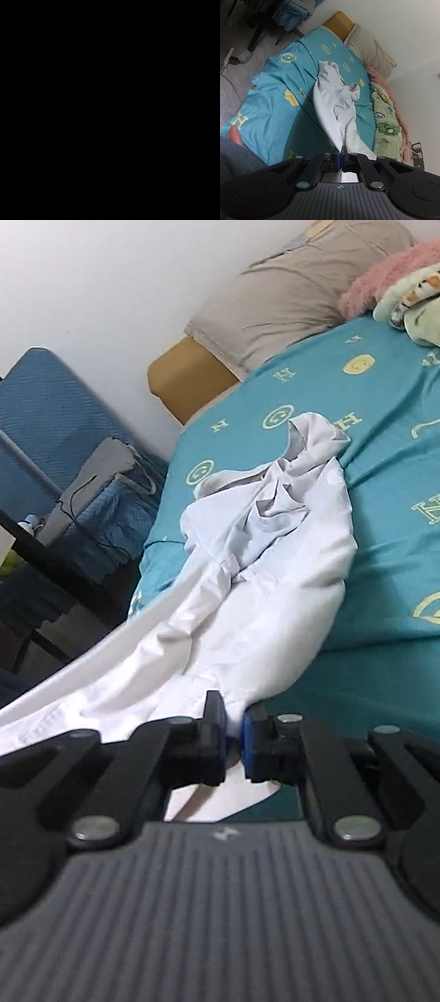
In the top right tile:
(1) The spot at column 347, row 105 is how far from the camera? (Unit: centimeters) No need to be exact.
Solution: about 59cm
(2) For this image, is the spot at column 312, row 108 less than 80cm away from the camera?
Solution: yes
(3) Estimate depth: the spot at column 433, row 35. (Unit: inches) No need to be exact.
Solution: about 36in
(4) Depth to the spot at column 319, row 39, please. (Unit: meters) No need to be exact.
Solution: about 0.76m
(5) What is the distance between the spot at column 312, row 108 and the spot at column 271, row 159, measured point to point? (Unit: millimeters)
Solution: about 241mm
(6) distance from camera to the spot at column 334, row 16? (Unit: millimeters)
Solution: about 973mm
